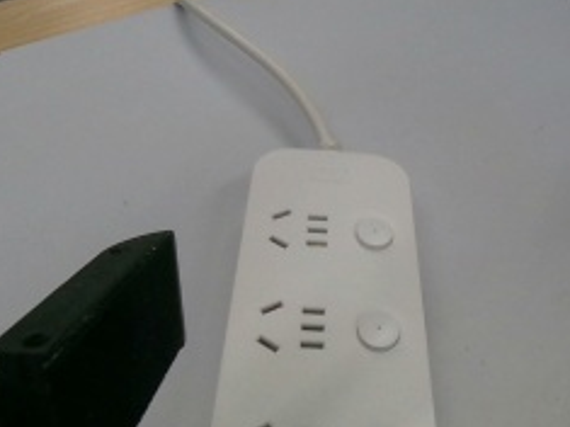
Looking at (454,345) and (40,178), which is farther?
(40,178)

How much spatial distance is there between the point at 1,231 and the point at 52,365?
0.20 metres

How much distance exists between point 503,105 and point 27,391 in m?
0.31

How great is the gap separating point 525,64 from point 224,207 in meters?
0.23

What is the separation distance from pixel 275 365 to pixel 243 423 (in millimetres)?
20

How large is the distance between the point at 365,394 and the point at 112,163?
0.562 feet

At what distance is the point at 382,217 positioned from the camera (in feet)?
0.68

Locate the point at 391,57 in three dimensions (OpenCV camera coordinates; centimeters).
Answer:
(7.0, -10.2, 34.1)

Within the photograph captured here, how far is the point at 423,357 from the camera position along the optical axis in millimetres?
169

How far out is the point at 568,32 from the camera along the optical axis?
375 mm

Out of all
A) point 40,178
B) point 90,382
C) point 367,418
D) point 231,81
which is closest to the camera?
point 90,382

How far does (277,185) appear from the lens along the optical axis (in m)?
0.22

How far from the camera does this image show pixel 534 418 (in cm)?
18.5

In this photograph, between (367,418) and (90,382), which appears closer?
(90,382)

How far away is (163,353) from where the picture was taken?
9.5cm

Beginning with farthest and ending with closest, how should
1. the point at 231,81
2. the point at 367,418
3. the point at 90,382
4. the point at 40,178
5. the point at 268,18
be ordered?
the point at 268,18
the point at 231,81
the point at 40,178
the point at 367,418
the point at 90,382

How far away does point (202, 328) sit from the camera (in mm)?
209

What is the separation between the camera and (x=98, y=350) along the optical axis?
75 mm

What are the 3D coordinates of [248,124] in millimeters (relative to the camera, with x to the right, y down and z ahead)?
(-19, -48, 290)

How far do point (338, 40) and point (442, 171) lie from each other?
13.1 centimetres

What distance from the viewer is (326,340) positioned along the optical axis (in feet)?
0.57

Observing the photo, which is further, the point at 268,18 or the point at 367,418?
the point at 268,18

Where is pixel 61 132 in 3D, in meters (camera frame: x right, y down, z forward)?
(-0.111, -0.041, 0.281)
